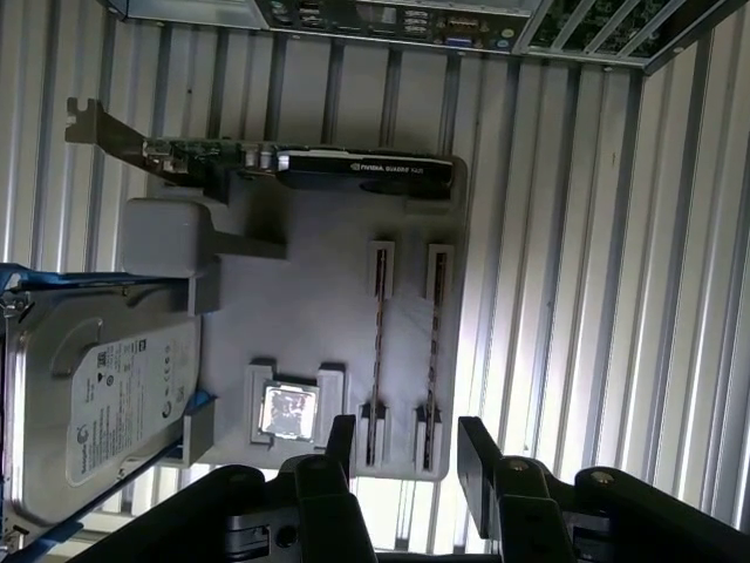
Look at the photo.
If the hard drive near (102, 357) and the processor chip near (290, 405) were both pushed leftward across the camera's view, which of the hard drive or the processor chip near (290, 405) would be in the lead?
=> the hard drive
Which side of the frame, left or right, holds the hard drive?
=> left
